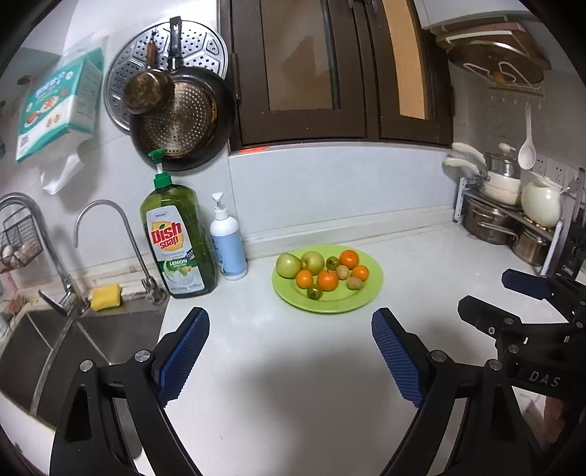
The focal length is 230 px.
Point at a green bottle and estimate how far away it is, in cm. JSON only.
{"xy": [175, 235], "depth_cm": 36.0}
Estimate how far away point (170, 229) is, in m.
0.35
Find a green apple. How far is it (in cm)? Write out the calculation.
Pixel: (288, 263)
Edge pixels: (277, 259), (298, 272)
Span in the image = sqrt((298 - 277)^2 + (272 - 259)^2) = 25 px
True span: about 4.6 cm
Depth = focal length * true span / span in the image = 230 * 4.6 / 25 = 42.3 cm
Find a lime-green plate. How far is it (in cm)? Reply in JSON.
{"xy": [340, 300], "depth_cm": 38.8}
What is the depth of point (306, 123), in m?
0.50
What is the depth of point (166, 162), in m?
0.38
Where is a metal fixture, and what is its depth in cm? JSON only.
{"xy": [155, 294], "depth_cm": 43.5}
